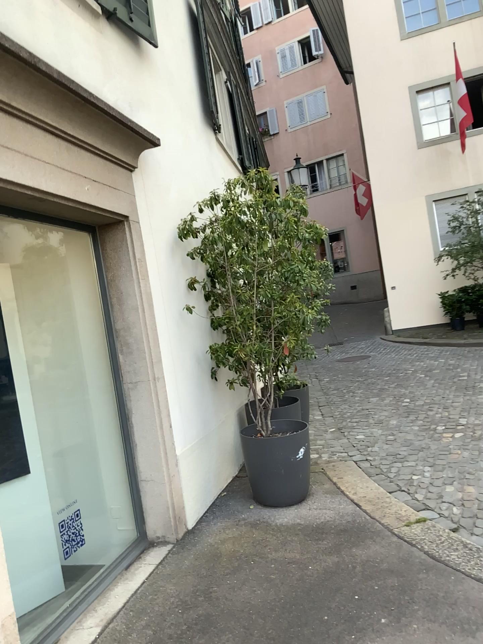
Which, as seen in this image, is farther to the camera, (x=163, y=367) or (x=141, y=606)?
(x=163, y=367)

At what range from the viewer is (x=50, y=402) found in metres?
3.84

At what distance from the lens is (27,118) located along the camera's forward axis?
8.42 feet

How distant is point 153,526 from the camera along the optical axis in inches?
142

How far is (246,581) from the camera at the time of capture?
2908 mm

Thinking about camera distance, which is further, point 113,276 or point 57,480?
point 57,480

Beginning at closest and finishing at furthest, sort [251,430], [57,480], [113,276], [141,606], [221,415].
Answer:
1. [141,606]
2. [113,276]
3. [57,480]
4. [251,430]
5. [221,415]

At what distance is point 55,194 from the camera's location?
2.80m

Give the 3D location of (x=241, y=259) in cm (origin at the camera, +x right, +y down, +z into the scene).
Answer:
(-1, -50, 440)

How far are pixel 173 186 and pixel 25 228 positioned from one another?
4.18 ft

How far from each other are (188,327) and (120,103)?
169 centimetres

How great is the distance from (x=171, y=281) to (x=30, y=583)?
227 centimetres

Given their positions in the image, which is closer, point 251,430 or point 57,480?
point 57,480

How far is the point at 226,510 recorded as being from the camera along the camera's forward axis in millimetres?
3922

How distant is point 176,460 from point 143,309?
106 centimetres

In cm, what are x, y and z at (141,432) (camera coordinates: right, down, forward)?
(-68, 76, 359)

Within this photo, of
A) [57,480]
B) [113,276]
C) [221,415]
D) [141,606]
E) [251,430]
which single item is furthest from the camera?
[221,415]

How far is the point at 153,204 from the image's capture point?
3971 mm

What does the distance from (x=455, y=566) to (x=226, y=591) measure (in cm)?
122

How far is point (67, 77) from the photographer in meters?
2.81

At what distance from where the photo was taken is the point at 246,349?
170 inches

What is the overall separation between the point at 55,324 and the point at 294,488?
2.08 meters

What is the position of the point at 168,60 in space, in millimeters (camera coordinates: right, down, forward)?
(-681, -2394, 4938)
